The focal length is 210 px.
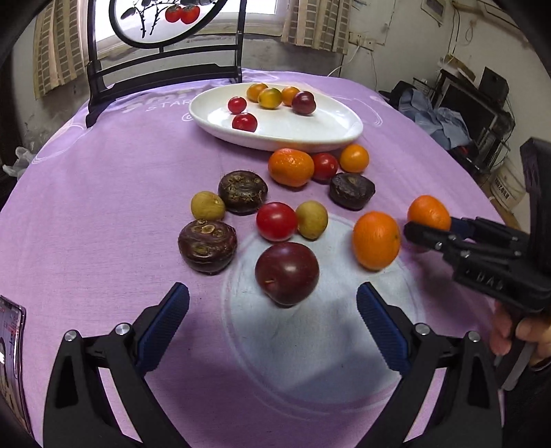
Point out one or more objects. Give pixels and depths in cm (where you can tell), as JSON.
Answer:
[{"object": "phone", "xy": [12, 330]}, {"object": "persimmon painting", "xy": [162, 21]}, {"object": "dark red plum", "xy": [286, 273], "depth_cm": 11.5}, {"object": "white oval plate", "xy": [309, 133], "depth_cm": 27.6}]

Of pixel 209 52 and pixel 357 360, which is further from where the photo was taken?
pixel 209 52

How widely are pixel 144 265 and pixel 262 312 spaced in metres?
0.094

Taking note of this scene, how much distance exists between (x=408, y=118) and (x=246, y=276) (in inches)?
23.32

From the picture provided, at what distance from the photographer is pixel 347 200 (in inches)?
7.41

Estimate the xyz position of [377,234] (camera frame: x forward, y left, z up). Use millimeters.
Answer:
(137, -74, -5)

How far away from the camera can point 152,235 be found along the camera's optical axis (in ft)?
0.503

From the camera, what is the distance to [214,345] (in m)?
0.112

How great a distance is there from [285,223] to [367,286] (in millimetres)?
73

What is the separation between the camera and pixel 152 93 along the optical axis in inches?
13.97

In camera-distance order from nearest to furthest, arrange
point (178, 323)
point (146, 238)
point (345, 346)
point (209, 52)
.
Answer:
point (178, 323), point (345, 346), point (146, 238), point (209, 52)

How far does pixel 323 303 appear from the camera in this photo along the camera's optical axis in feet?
0.450

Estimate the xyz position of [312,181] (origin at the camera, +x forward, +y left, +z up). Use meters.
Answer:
(0.215, -0.041, 0.048)

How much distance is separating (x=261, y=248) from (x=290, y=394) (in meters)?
0.106

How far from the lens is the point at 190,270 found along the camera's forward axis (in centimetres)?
14.1

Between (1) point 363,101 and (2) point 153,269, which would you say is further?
(1) point 363,101

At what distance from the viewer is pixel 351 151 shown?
224mm

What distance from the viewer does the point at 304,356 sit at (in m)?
0.113
